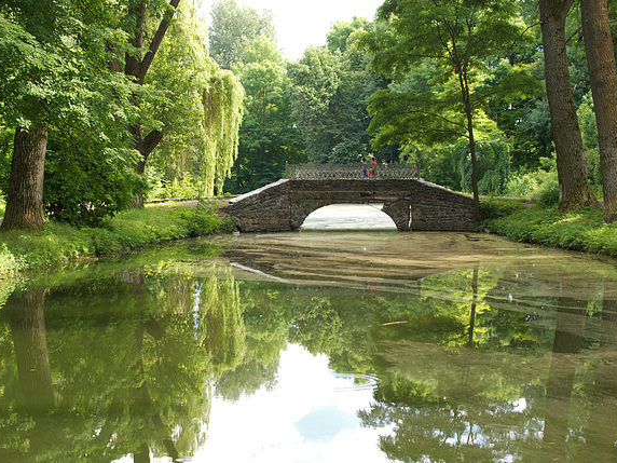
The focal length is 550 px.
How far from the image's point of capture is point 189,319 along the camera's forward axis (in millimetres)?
6340

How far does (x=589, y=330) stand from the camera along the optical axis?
5745 millimetres

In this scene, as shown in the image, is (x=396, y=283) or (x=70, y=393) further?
(x=396, y=283)

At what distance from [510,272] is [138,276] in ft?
21.9

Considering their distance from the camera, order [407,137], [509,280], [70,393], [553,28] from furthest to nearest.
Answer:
[407,137]
[553,28]
[509,280]
[70,393]

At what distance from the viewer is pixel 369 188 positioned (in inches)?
948

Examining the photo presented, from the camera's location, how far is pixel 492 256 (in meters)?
12.8

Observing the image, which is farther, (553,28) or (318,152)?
(318,152)

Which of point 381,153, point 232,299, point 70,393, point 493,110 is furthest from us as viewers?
point 381,153

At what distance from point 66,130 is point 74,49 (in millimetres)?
1860

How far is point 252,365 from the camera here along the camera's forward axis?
4797 mm

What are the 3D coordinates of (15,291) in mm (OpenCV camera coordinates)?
(-4290, 885, 7940)

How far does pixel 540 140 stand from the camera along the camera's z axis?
111 feet

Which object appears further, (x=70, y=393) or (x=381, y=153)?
(x=381, y=153)

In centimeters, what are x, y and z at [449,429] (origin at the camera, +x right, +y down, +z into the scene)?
(87, 122, 340)

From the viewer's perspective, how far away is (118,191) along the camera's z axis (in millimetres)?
13473

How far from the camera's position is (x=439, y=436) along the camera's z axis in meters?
3.31

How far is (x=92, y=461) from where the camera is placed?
10.0 feet

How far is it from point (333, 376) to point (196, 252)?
10.0m

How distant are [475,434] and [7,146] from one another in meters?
13.0

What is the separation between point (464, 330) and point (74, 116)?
7.26 meters

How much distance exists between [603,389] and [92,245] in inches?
447

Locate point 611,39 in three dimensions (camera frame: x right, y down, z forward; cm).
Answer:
(760, -483, 1390)
